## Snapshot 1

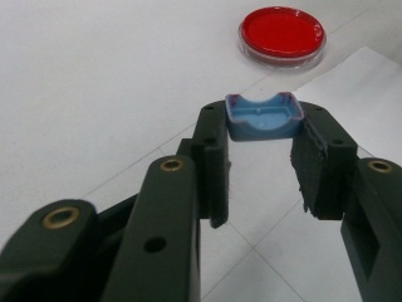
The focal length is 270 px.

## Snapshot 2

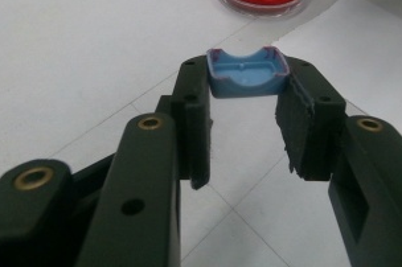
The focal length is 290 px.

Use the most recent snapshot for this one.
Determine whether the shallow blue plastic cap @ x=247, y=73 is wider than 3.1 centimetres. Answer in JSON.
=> {"estimate": false}
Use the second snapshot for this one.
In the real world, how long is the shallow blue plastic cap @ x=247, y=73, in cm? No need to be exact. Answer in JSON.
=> {"estimate_cm": 2}
